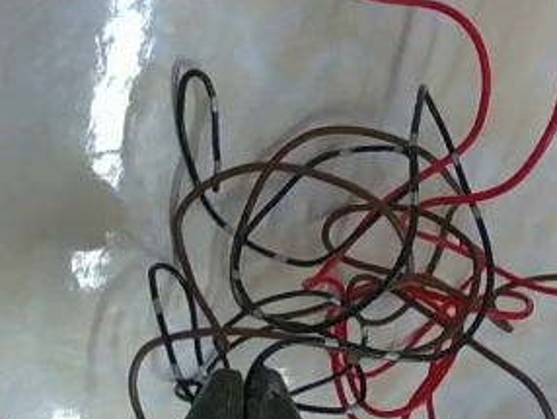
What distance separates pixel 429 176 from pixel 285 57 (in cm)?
5.7

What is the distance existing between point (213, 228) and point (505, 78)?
87mm

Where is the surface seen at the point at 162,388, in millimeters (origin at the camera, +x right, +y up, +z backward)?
(-29, -45, -186)

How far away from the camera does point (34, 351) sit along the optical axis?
0.160 meters

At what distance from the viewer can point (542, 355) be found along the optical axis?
28.4 centimetres

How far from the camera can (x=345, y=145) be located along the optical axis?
183 mm

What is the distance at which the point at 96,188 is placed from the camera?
0.151 m

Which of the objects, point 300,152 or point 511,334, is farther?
point 511,334

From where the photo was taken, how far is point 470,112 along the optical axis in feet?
0.660

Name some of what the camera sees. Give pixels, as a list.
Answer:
- cables (390, 291)

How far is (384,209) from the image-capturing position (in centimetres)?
18.5

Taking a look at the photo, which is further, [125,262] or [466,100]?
[466,100]

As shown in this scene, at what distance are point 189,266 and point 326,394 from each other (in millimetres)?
73

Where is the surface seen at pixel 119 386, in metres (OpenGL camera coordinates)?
(-0.038, -0.042, -0.178)

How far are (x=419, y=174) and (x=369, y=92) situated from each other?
28 mm

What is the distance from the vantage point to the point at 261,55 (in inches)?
6.26

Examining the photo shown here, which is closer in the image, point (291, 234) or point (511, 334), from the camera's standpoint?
point (291, 234)

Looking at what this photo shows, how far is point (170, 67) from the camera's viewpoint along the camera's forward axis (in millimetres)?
149
